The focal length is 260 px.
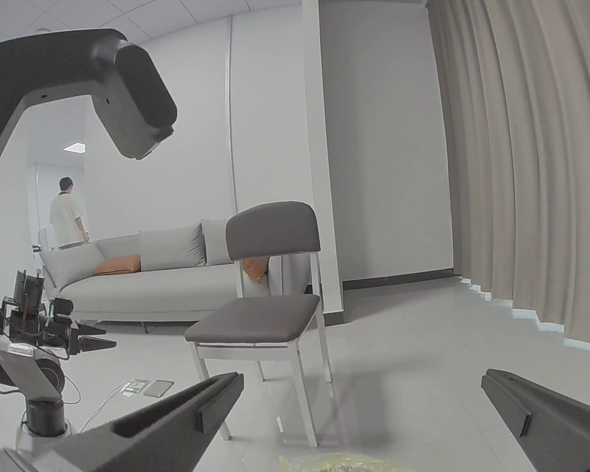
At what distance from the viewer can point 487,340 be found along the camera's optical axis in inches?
40.96

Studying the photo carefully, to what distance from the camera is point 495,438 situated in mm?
500

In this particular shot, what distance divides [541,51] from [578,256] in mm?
1103

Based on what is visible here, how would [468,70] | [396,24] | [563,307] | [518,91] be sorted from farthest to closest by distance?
[396,24]
[468,70]
[518,91]
[563,307]

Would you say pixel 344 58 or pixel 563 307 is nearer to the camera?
pixel 563 307

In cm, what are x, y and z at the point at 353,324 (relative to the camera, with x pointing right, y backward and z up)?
(37.1, -162.3, -58.3)

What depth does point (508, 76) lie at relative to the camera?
1.063 metres

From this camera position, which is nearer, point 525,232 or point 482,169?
point 525,232

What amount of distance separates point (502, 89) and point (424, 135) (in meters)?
0.957

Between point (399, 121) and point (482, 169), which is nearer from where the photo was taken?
point (482, 169)

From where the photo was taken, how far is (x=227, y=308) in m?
0.950

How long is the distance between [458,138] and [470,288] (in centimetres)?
131.4

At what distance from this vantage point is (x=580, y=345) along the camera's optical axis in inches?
26.54

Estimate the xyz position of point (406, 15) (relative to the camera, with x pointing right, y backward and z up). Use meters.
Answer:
(1.012, -2.038, 2.324)

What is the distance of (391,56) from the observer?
2.116m

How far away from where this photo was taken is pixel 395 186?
2215 mm

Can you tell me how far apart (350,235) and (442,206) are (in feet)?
3.020

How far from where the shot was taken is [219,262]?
87.42 inches

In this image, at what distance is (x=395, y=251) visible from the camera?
2265 mm

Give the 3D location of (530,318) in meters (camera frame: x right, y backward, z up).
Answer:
(1.389, -1.087, -0.500)

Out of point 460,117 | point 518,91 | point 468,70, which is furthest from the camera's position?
point 460,117

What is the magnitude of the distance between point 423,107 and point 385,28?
0.950 m

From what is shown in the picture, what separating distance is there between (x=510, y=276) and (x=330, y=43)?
8.551ft
